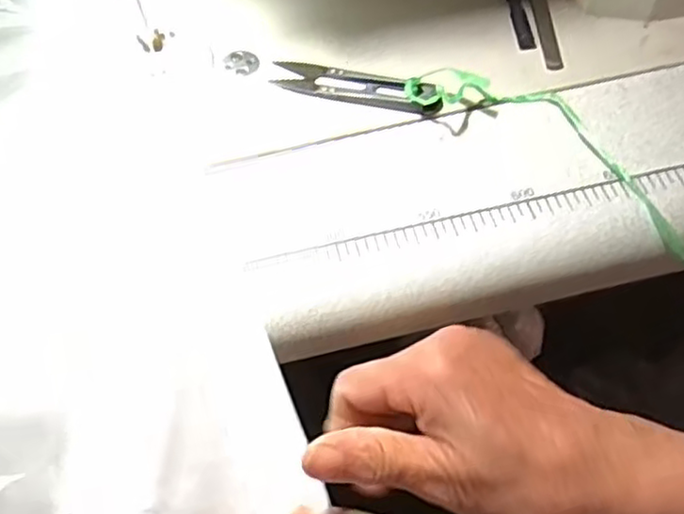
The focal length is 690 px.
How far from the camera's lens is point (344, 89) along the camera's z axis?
0.397m

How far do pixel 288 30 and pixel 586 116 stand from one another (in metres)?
0.183

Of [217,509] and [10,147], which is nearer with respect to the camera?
[217,509]

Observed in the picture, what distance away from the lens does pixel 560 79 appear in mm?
397

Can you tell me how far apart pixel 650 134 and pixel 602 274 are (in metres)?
0.084

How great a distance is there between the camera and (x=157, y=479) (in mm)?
257

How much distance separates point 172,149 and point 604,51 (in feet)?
0.826

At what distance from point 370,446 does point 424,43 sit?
0.252 meters

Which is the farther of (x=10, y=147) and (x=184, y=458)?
(x=10, y=147)

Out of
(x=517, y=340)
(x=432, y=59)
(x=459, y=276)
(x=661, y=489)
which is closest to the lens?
(x=661, y=489)

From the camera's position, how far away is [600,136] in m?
0.377

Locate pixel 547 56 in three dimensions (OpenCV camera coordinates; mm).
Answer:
(118, -115, 407)

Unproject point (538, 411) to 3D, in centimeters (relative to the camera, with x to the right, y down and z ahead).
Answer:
(7.3, 5.8, 26.0)

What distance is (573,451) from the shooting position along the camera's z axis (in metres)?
0.252

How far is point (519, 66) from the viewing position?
40.3cm

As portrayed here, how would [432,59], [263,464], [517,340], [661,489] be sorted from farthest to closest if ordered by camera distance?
[517,340], [432,59], [263,464], [661,489]

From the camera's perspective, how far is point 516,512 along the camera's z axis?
0.249 metres

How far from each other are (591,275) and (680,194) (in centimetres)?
6.0

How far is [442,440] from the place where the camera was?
25.8 centimetres

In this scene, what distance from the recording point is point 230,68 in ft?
1.355

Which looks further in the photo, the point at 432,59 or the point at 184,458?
the point at 432,59

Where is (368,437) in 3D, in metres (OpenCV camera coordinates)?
(0.010, 0.068, 0.260)

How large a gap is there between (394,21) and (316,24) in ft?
0.157
